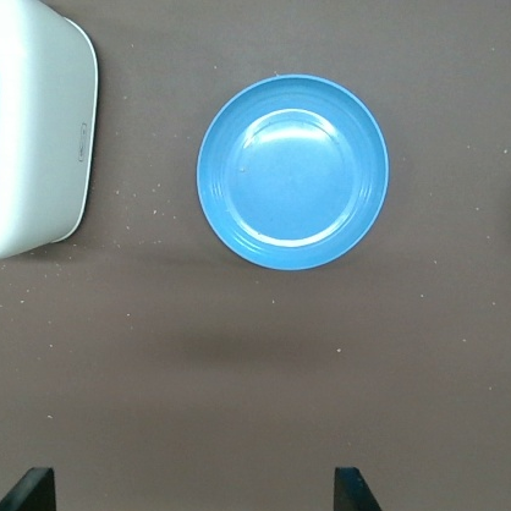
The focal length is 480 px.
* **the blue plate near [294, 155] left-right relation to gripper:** Right.
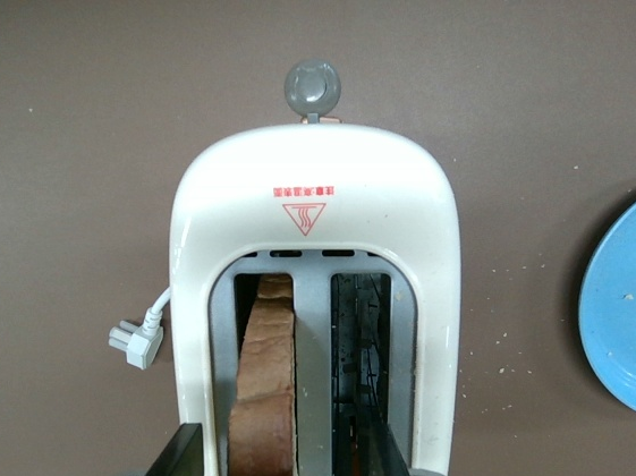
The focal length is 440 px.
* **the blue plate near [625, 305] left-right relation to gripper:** Right.
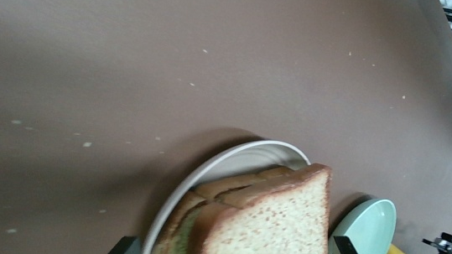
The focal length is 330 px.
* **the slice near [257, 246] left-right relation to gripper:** Right.
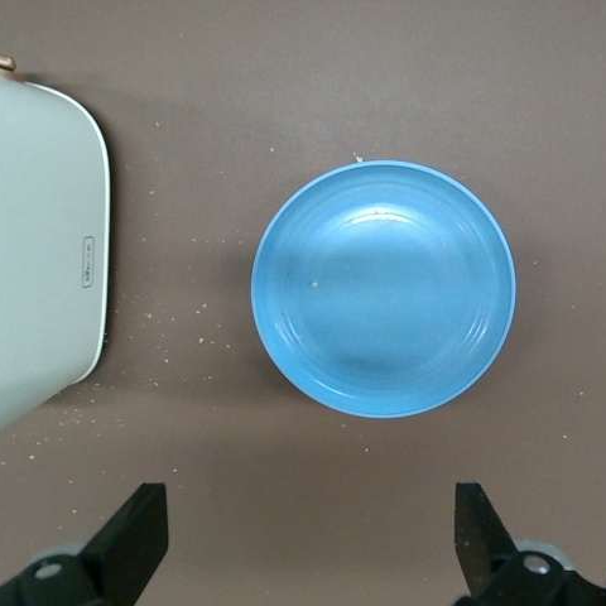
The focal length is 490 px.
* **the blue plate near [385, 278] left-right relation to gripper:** Right.
